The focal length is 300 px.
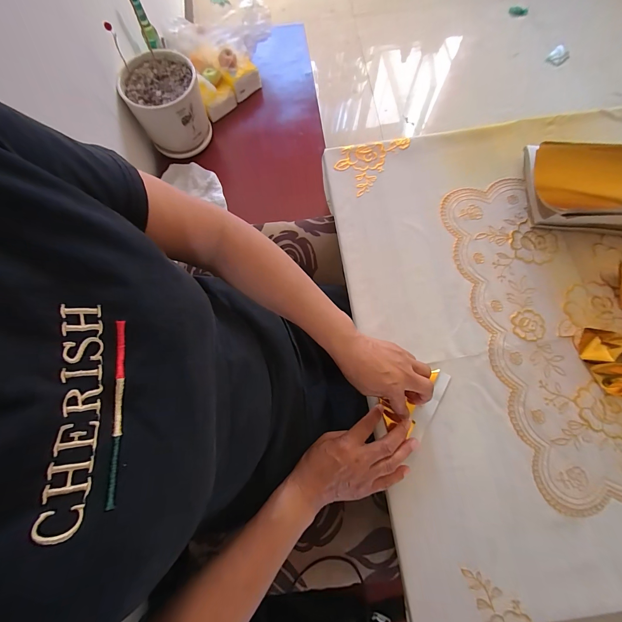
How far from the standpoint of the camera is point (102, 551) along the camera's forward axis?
0.481 feet

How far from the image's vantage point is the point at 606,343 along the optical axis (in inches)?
15.91

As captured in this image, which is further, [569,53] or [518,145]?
[569,53]

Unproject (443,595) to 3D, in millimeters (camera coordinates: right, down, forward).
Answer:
(158, 339, 361)

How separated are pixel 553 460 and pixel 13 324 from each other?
55.9 centimetres

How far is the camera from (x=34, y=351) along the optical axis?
15.7cm

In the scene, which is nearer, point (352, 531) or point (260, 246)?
point (260, 246)

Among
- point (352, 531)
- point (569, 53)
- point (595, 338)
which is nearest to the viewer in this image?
point (595, 338)

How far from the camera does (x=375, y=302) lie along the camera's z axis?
1.482ft

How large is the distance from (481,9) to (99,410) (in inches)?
74.72

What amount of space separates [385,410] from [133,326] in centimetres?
33.6

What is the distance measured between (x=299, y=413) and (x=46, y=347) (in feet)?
0.97

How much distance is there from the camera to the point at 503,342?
0.43 metres

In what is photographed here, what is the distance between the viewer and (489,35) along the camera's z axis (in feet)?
4.14

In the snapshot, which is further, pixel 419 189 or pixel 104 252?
pixel 419 189

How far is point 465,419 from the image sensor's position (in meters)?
0.41

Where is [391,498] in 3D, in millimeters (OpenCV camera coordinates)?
(105, 244, 391)

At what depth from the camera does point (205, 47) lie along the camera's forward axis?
775 mm

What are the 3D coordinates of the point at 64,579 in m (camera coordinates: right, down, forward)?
(-0.114, 0.124, 0.137)

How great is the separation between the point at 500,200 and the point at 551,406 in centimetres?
31.8

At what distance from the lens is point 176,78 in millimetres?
663

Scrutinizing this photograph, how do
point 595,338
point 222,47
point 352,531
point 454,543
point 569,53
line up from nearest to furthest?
point 454,543, point 595,338, point 352,531, point 222,47, point 569,53

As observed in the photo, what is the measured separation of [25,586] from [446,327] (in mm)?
455
